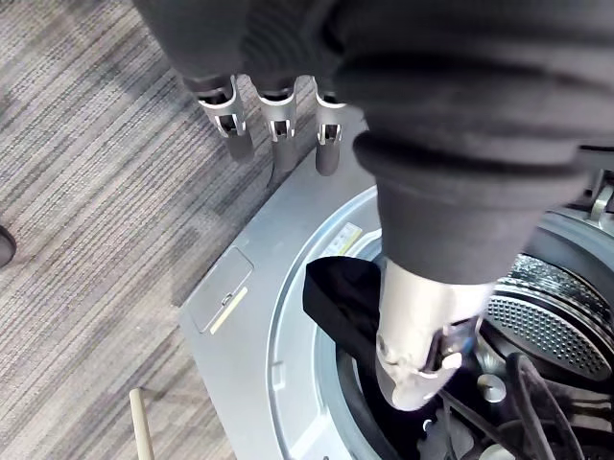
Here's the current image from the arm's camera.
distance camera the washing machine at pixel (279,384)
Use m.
Its depth is about 0.358 m.
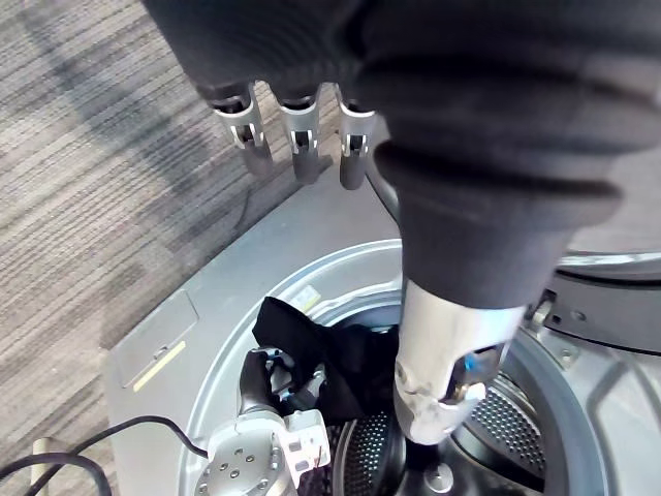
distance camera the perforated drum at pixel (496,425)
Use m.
Its depth is about 0.665 m.
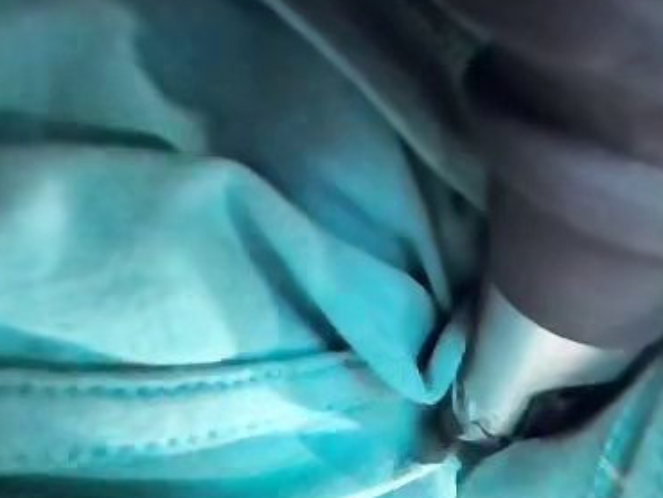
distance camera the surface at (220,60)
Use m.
Its depth is about 0.074 m.
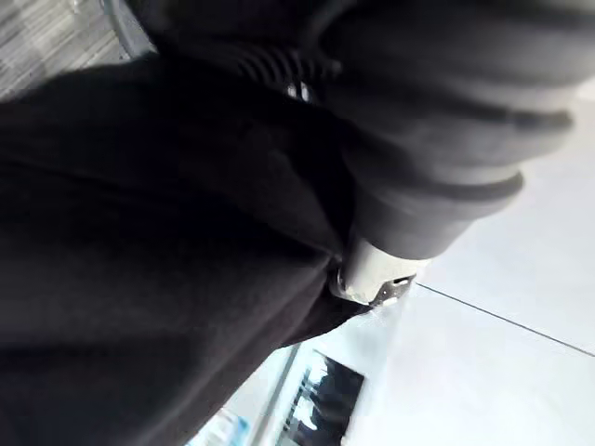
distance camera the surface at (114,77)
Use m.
Its depth is about 0.069 m.
